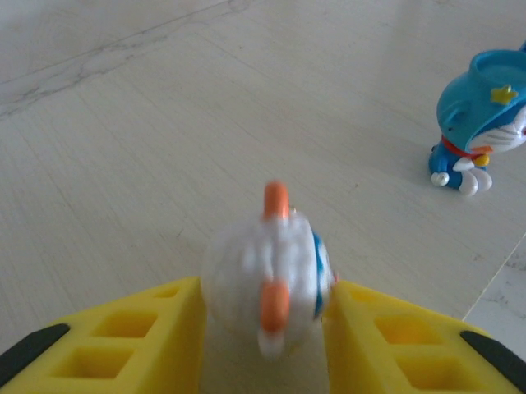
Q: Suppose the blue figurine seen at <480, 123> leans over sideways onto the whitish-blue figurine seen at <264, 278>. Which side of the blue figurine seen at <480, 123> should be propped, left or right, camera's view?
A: left
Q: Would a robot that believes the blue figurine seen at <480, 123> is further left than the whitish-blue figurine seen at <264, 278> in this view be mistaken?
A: yes
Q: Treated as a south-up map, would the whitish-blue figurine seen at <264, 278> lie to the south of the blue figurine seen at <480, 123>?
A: no
